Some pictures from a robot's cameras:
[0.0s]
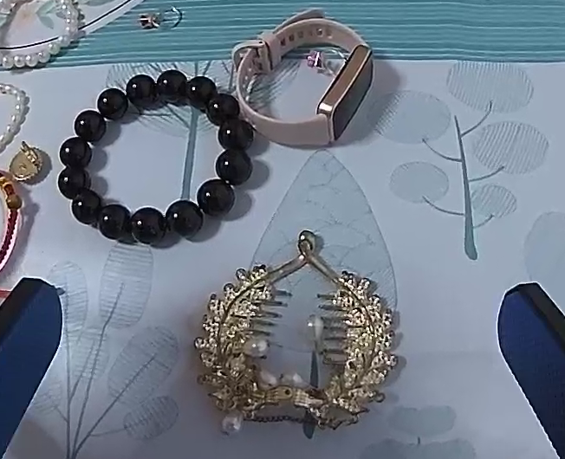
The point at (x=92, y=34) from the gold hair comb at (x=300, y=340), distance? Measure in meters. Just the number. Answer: 0.21
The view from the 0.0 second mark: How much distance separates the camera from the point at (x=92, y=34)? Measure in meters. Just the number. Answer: 0.28
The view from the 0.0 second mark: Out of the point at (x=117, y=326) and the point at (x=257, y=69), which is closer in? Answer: point at (x=117, y=326)
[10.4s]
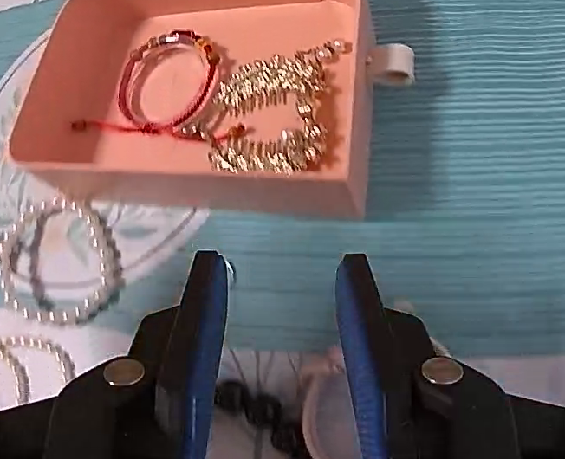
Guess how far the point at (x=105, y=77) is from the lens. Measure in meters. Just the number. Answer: 0.30
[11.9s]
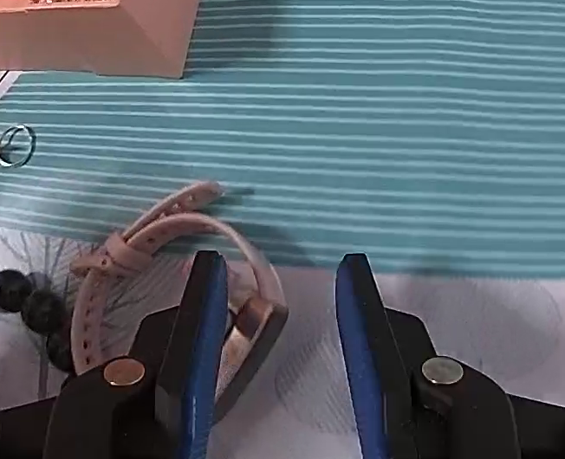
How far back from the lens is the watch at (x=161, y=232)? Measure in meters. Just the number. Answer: 0.16
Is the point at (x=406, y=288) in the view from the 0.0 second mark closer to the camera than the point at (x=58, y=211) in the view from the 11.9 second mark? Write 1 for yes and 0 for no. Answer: 0
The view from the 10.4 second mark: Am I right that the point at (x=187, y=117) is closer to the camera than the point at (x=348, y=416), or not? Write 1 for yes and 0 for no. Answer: 0
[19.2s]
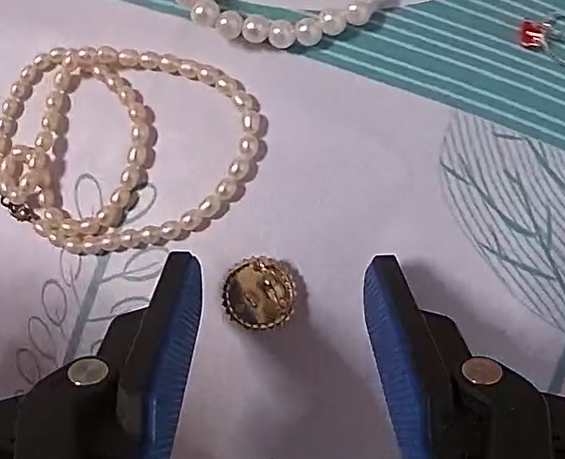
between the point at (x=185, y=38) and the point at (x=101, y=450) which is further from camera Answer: point at (x=185, y=38)
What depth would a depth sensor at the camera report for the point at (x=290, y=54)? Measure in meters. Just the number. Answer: 0.14
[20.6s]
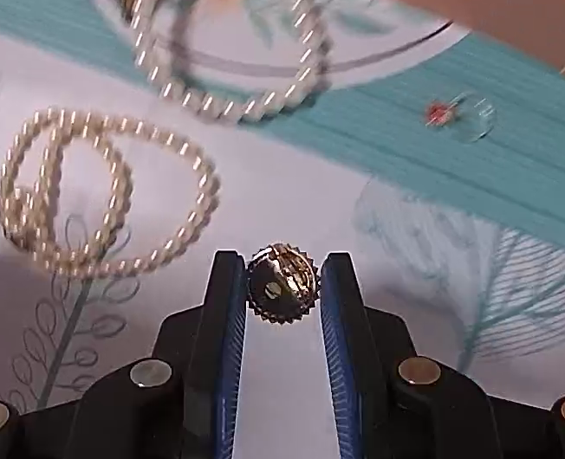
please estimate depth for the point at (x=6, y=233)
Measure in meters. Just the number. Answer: 0.19
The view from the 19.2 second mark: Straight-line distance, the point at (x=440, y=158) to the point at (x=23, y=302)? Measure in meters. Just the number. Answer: 0.13
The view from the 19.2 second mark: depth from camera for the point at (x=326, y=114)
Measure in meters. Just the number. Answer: 0.14
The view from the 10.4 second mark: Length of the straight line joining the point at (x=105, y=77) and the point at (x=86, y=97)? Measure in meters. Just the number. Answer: 0.02
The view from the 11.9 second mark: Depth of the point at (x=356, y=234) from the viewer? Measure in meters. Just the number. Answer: 0.16
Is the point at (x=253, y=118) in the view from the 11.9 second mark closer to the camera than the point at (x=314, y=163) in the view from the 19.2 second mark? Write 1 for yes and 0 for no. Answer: 0
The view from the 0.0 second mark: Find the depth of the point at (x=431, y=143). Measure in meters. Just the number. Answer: 0.23
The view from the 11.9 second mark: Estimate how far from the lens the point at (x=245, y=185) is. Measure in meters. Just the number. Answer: 0.17
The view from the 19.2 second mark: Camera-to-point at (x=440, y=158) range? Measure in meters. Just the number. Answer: 0.14
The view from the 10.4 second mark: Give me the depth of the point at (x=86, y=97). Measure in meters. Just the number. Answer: 0.30
